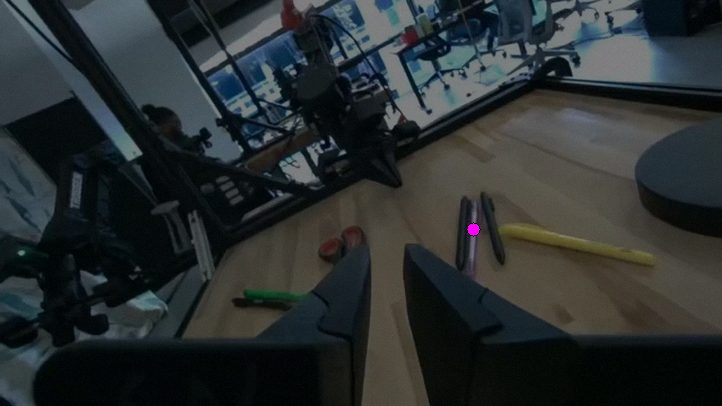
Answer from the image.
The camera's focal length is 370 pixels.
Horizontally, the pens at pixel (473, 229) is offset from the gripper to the right.
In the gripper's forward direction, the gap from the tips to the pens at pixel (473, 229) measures 0.28 m.
